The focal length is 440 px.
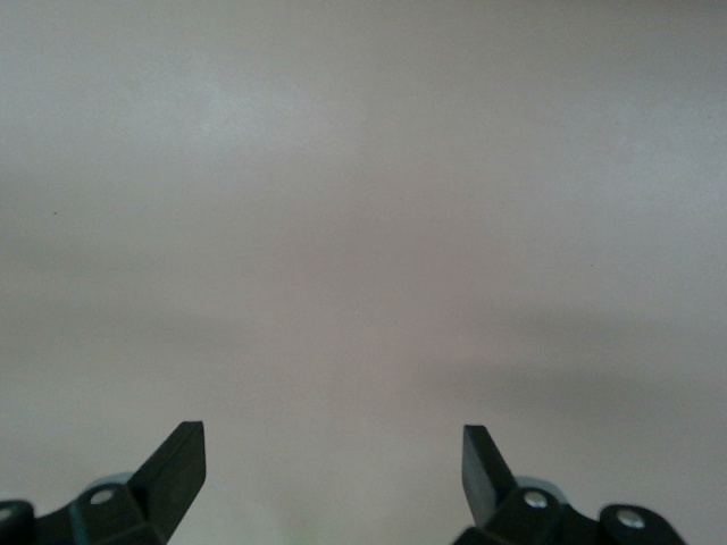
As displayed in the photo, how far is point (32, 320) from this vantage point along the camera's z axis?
0.59m

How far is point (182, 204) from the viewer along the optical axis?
545 millimetres

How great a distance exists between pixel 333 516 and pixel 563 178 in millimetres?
530

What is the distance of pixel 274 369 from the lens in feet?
1.88

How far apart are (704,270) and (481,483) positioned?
20.69 inches

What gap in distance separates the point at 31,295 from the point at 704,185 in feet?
2.77

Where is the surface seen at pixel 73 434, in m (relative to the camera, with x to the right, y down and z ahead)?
(-0.415, 0.227, 0.617)

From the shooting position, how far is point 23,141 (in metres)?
0.55

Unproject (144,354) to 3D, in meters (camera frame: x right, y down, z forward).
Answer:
(-0.297, 0.108, 0.585)

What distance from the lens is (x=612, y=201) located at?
1.638 feet

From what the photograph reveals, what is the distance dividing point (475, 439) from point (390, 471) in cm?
49.6

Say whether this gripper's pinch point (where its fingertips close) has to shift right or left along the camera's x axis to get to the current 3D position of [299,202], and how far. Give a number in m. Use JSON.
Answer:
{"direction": "left", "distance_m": 0.070}

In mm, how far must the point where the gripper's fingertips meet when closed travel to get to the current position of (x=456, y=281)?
390

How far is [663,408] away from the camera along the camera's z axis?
534 millimetres

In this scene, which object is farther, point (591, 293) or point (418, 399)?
point (418, 399)

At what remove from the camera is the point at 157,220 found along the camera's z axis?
1.810 ft

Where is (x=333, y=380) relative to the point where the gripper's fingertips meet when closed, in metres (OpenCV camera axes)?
(-0.032, 0.078, 0.404)

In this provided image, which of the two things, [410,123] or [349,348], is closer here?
[410,123]

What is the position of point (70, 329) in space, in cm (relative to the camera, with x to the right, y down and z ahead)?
(-39.9, 7.5, 58.9)

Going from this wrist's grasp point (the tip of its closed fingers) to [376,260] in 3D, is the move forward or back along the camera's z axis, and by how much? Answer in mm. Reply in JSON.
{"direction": "forward", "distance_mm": 372}

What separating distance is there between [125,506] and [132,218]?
524mm

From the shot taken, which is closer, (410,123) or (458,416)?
(410,123)

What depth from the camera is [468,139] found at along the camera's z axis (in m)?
0.50

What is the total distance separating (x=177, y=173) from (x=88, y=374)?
30.8cm

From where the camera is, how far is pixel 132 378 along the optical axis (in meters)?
0.59
